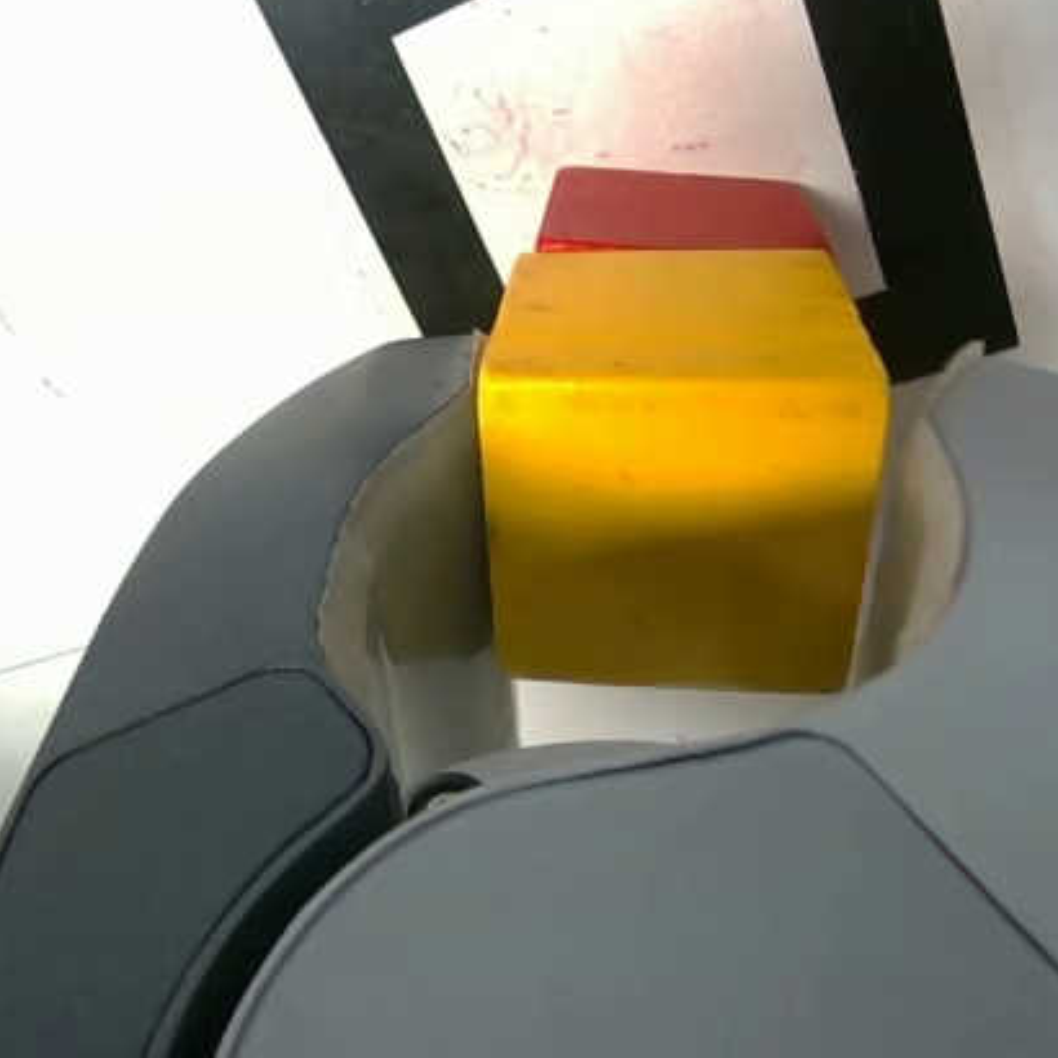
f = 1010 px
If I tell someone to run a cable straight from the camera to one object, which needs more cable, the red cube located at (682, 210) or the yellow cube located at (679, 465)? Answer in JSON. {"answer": "the red cube"}
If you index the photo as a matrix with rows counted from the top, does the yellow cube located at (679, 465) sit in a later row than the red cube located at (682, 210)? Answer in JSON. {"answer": "yes"}
